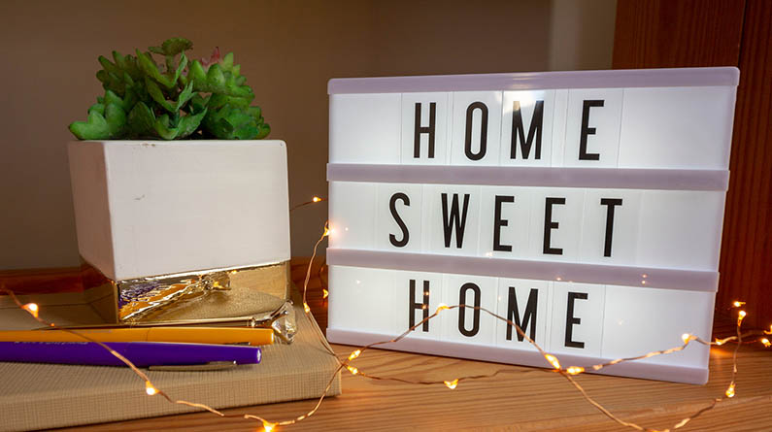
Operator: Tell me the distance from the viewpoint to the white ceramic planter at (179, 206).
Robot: Maybe 0.334 m.
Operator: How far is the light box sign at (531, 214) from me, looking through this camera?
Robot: The camera is 0.333 m from the light box sign at (531, 214).
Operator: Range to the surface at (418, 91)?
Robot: I'd estimate 0.340 m.
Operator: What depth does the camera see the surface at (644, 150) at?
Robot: Around 0.318 m.
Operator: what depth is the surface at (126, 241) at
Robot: It's about 0.324 m away.
